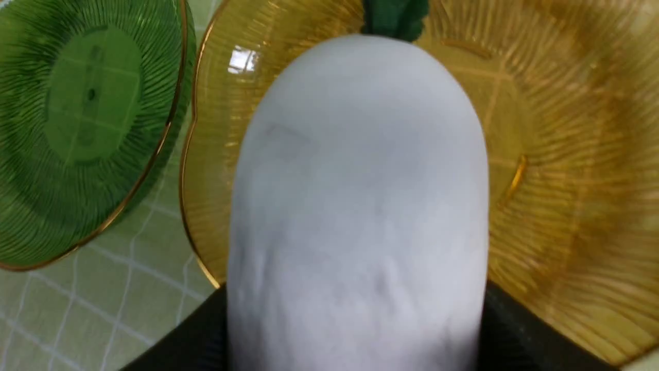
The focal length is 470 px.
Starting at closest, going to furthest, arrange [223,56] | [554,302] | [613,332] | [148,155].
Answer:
[613,332] < [554,302] < [223,56] < [148,155]

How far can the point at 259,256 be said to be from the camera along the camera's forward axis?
8.6 cm

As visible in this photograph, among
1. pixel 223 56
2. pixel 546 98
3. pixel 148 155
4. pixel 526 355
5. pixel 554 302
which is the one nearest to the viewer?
pixel 526 355

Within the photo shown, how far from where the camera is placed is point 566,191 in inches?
8.28

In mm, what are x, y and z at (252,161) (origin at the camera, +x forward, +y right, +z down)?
(91, -17, -6)

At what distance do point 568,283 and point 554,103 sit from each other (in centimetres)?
8.4

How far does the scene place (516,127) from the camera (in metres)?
0.226

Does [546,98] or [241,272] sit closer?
[241,272]

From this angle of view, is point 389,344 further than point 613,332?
No

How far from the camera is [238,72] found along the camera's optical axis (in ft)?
0.858

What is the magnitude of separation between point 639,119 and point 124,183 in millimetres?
293

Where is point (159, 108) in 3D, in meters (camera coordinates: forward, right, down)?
(0.308, -0.118, -0.056)

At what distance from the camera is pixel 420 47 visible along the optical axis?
25.0cm

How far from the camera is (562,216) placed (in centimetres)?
20.8

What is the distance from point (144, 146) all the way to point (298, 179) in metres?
0.257

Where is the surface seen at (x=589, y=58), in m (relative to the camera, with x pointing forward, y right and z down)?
(0.212, 0.113, -0.061)

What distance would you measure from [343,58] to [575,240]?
154mm

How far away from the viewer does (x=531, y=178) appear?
0.219 metres

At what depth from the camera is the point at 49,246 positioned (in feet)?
0.972

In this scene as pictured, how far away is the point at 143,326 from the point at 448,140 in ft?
0.934

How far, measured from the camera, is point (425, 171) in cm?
8.3

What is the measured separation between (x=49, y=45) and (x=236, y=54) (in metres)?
0.213

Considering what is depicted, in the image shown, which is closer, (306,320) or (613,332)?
(306,320)
